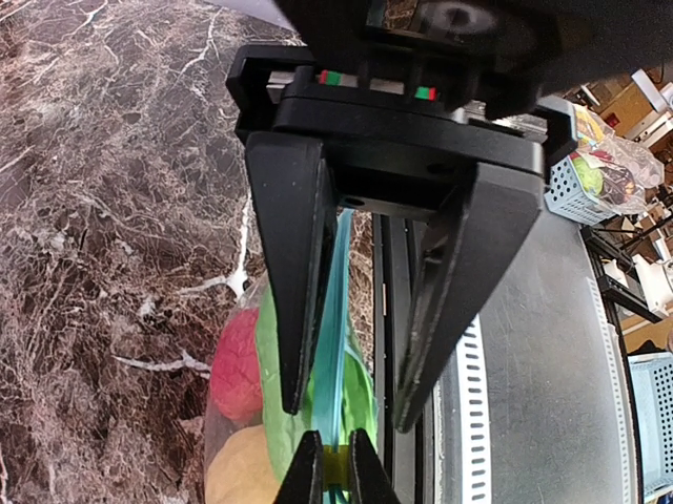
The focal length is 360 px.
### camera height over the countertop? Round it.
Approx. 23 centimetres

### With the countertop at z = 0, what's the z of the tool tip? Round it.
Approx. 13 centimetres

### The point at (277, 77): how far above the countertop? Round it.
Approx. 17 centimetres

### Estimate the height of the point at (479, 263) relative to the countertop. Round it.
Approx. 18 centimetres

